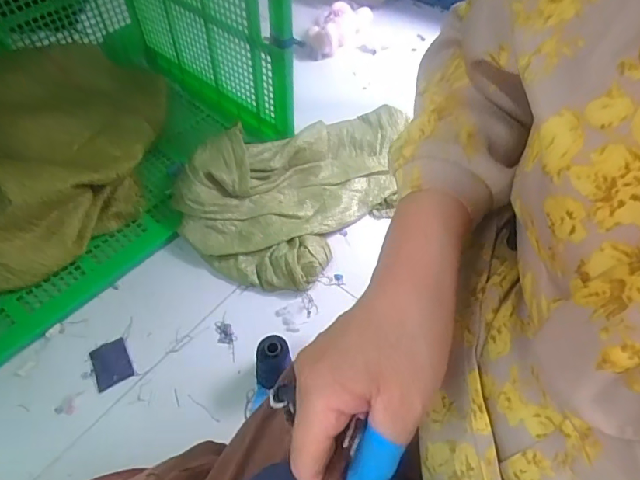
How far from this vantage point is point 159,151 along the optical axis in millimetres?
1069

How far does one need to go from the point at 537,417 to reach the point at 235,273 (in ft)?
2.325

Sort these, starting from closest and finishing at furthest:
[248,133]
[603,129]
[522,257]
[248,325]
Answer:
[603,129], [522,257], [248,325], [248,133]

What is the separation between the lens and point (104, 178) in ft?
2.907

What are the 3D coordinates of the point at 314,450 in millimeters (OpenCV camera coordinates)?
(-2, 102, 220)

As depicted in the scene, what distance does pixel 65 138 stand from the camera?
0.922 m

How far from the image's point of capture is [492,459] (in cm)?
25.7

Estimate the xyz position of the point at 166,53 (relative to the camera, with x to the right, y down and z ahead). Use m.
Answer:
(-0.404, -0.490, 1.203)

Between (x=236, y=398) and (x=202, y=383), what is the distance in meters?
0.066

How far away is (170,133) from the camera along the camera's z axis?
1.099 m

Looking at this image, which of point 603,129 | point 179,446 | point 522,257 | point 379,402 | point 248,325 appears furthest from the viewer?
point 248,325

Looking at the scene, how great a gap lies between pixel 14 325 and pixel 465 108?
87.0 cm

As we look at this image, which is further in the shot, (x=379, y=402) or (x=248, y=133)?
(x=248, y=133)

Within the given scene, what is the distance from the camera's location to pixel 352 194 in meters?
1.002

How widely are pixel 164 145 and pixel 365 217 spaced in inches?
19.90

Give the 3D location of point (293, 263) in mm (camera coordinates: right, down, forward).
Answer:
(-50, 45, 873)

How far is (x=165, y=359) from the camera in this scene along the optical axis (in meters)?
0.812

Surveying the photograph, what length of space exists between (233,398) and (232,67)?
0.741 meters

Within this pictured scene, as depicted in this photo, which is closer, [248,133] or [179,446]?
[179,446]

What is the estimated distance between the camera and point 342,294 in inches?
35.11

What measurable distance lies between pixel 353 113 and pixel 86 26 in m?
0.712

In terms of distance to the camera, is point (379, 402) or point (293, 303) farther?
point (293, 303)

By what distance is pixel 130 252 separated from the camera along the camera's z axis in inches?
37.30
